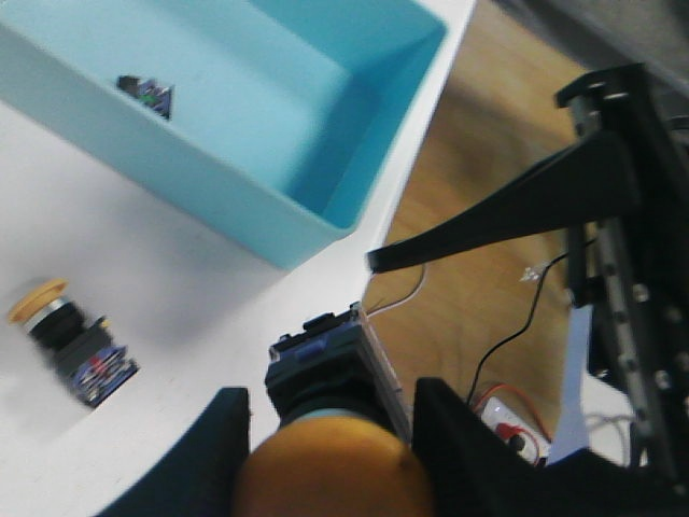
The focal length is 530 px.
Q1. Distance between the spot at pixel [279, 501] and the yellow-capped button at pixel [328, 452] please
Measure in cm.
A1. 1.0 centimeters.

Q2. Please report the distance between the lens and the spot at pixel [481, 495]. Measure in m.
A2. 0.072 meters.

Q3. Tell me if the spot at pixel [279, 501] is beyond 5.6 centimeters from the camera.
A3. Yes.

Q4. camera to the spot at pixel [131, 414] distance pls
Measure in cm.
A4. 33.4 centimeters.

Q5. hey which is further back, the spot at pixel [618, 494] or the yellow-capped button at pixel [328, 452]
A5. The spot at pixel [618, 494].

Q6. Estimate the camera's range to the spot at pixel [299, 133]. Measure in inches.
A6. 17.9 inches.

